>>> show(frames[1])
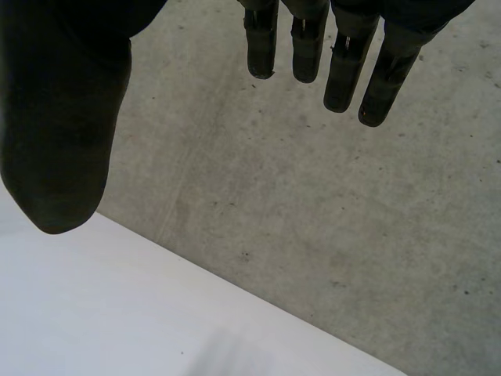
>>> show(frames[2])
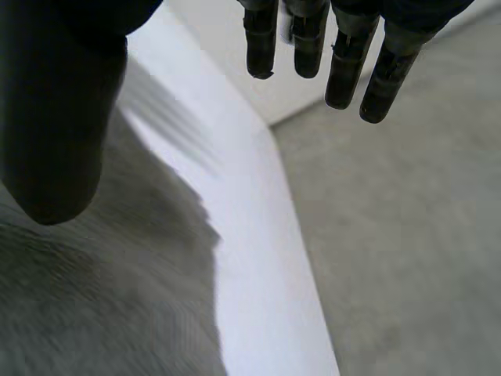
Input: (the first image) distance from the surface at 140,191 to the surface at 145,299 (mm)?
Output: 302 mm
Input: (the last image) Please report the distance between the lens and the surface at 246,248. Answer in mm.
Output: 434 mm
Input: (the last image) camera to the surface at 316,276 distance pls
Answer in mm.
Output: 653 mm
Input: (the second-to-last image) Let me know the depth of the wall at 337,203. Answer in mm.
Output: 652 mm
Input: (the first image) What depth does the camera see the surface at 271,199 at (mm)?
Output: 680 mm
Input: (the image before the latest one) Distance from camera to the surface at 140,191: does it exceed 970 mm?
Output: nope
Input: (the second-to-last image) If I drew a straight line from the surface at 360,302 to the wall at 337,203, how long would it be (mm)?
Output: 217 mm
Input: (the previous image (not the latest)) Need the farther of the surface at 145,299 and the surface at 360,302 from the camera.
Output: the surface at 360,302
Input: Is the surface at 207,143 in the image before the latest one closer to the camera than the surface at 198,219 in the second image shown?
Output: nope
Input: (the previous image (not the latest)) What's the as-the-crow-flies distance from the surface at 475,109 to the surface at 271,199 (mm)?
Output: 432 mm
